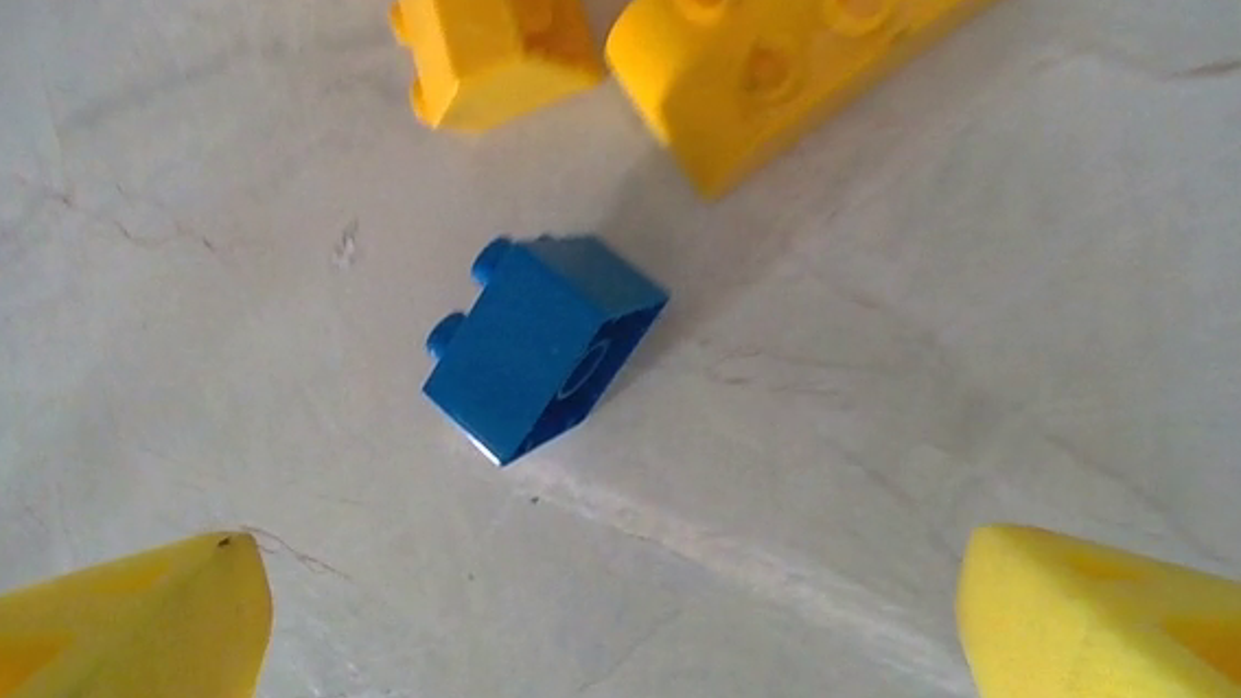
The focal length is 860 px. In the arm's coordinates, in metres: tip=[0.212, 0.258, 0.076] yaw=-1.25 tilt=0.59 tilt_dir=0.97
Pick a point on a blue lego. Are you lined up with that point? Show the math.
Blue lego: pixel (546, 344)
Where the gripper would land: (745, 444)
Error right in the picture ≈ -0.023 m
Error up in the picture ≈ 0.020 m
Picture right, in the arm's axes = (cos(yaw), sin(yaw)) = (cos(-1.25), sin(-1.25)) = (0.315, -0.949)
Picture up, in the arm's axes = (-sin(yaw), cos(yaw)) = (0.949, 0.315)
Move = error right · picture right + error up · picture up = -0.023 · (0.315, -0.949) + 0.020 · (0.949, 0.315) = (0.012, 0.028) m
New position = tip + move = (0.212, 0.258) + (0.012, 0.028) = (0.224, 0.286) m
Length of the move = √(0.012² + 0.028²) = 0.030 m
Lined up (within 0.02 m)? 0.030 ≥ 0.02, so no
